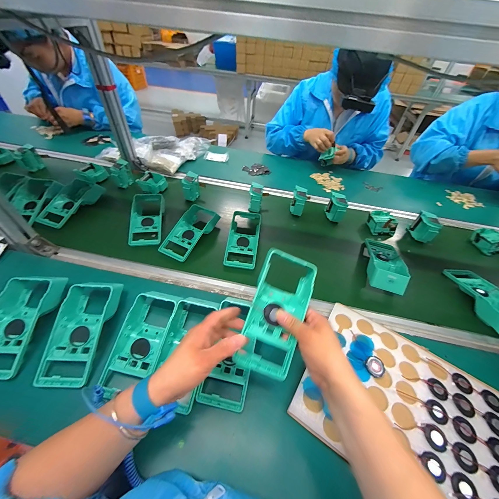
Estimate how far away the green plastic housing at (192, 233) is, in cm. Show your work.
Endpoints: (207, 209), (171, 257)
Actual span ~ 16.8 cm
Apparent span = sqrt((207 - 171)**2 + (257 - 209)**2) = 60 px
Focal length ~ 220 px
Distance from the camera = focal length * actual span / apparent span = 220 * 16.8 / 60 = 61.6 cm
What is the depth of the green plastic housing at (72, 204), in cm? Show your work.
Endpoints: (40, 224), (96, 183)
Actual span ~ 20.8 cm
Apparent span = sqrt((96 - 40)**2 + (224 - 183)**2) = 69 px
Distance from the camera = focal length * actual span / apparent span = 220 * 20.8 / 69 = 66.3 cm
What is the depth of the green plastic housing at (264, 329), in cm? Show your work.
Endpoints: (294, 256), (257, 372)
Actual span ~ 19.1 cm
Apparent span = sqrt((294 - 257)**2 + (372 - 256)**2) = 122 px
Distance from the camera = focal length * actual span / apparent span = 220 * 19.1 / 122 = 34.4 cm
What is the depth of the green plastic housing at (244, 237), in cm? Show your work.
Endpoints: (248, 211), (239, 268)
Actual span ~ 16.0 cm
Apparent span = sqrt((248 - 239)**2 + (268 - 211)**2) = 58 px
Distance from the camera = focal length * actual span / apparent span = 220 * 16.0 / 58 = 60.7 cm
